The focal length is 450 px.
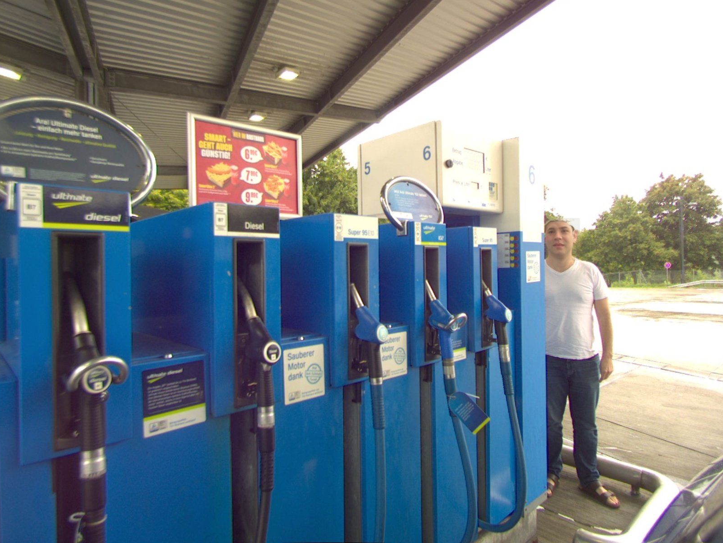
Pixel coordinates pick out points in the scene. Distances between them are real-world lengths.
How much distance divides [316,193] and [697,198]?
2353 inches

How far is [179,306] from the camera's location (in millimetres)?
2307

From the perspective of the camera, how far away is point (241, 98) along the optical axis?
1.43 metres

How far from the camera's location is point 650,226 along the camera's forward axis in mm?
50390

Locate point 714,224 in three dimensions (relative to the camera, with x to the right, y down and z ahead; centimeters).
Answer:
(3960, -515, 5271)

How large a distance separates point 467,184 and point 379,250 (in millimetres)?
438

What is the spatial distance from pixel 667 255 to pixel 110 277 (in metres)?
57.8

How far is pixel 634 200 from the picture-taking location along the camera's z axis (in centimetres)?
5493

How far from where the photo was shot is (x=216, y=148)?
131cm

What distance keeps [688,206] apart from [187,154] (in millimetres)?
60508

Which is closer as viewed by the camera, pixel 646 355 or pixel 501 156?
pixel 501 156

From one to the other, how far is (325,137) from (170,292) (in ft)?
4.31

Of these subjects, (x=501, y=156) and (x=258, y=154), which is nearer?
(x=258, y=154)

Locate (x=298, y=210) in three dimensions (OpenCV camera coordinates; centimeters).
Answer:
(-23, -22, 164)

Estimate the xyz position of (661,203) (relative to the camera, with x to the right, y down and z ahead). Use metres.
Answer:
(33.97, -7.40, 52.81)

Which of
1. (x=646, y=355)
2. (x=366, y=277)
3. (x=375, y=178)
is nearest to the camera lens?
(x=366, y=277)

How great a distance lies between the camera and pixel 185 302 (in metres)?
2.32

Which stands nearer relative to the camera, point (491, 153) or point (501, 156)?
point (491, 153)

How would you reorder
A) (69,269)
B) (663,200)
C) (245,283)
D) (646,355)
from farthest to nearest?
(663,200) → (646,355) → (245,283) → (69,269)

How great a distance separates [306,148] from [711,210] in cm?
6301

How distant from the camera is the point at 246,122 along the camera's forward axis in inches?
52.2

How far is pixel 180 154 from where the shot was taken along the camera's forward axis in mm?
1020

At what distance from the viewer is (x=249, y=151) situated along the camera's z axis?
1389mm
